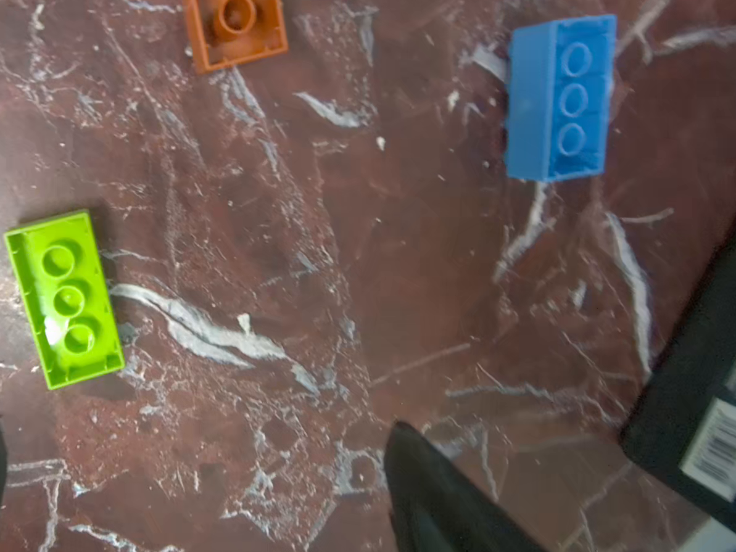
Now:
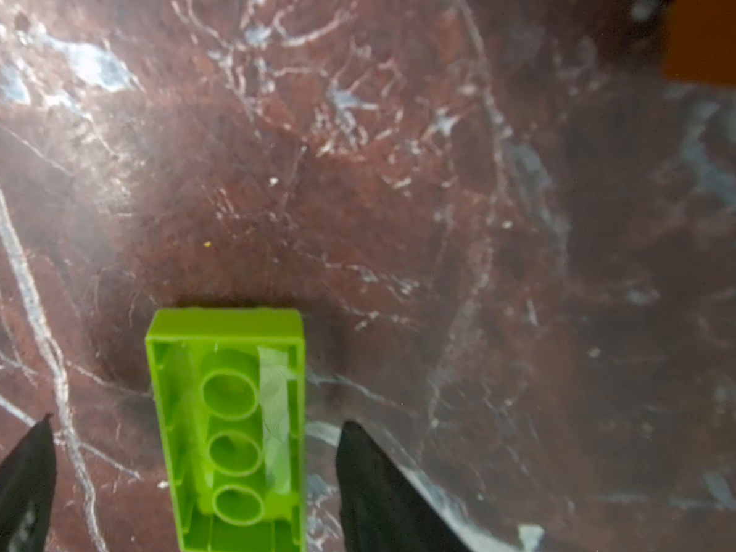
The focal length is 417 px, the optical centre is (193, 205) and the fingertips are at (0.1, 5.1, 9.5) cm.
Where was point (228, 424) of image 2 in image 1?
[61, 282]
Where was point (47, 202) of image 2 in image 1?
out of view
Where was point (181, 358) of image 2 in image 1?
[27, 246]
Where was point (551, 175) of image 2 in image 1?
[182, 122]
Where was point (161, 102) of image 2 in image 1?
out of view
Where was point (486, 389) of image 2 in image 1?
[193, 236]
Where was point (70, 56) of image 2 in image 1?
out of view
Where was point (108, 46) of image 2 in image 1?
out of view
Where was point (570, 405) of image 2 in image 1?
[231, 234]
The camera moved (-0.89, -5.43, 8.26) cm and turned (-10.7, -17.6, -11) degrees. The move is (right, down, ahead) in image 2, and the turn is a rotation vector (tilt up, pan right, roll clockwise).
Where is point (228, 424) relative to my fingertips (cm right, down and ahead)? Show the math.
Match in image 1: (61, 282)
Lens distortion: small
Without the rotation = (61, 282) rotated by (10.7, 17.6, 11) degrees = (190, 188)
Parallax in y = 188 - 424 = -236 px
Pixels from centre = 188 - 205 = -17 px
Depth = (focal length * move down - pixels from centre * move ahead) / parallax = (417 * (-5.43) - (-17) * 8.26) / (-236) = (-2264.31 - (-140.42)) / (-236) = -2123.89 / (-236) = 9.0 cm
Right of the camera: about 0.8 cm
Down from the camera: about 4.4 cm
Offset = (right, down, depth) - fingertips = (0.8, 4.4, 9.0) - (0.1, 5.1, 9.5) = (0.7, -0.7, -0.5) cm
Between the fingers? yes
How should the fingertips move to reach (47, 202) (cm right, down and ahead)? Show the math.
Match in image 1: out of view, so can't triangulate
Estimated depth: about 9.5 cm
Right of the camera = (x - centre x) * depth / focal length = (47 - 193) * 9.5 / 417 = -3.3 cm
Down from the camera = (y - centre y) * depth / focal length = (202 - 205) * 9.5 / 417 = -0.1 cm
Offset = (right, down, depth) - fingertips = (-3.3, -0.1, 9.5) - (0.1, 5.1, 9.5) = (-3.4, -5.2, 0.0) cm
Between the fingers? no
